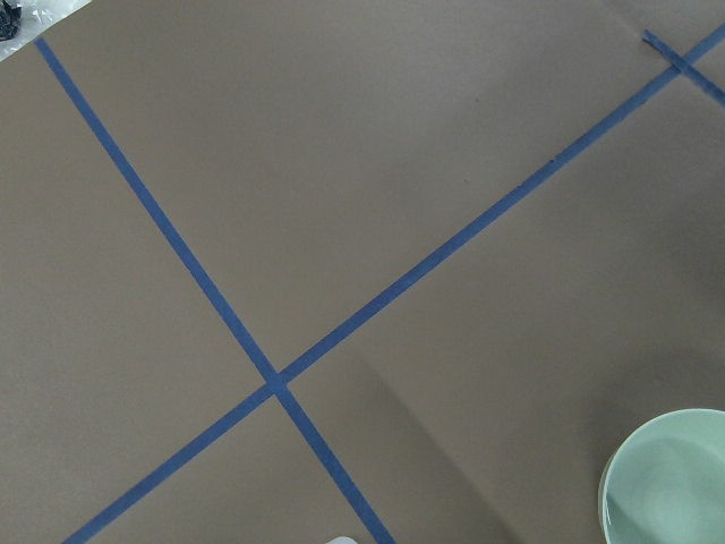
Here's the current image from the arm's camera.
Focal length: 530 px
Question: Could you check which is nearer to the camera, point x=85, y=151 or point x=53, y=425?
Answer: point x=53, y=425

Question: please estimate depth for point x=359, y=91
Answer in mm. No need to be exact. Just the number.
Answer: 451

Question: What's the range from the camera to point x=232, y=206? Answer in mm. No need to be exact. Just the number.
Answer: 429

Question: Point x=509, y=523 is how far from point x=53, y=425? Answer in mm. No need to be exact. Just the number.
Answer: 331

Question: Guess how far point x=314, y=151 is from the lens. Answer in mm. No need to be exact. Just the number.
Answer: 438

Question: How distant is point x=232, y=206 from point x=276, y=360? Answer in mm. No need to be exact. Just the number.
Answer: 133

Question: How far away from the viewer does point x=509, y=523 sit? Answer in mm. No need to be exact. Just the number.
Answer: 343

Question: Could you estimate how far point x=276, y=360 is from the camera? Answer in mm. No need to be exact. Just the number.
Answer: 389

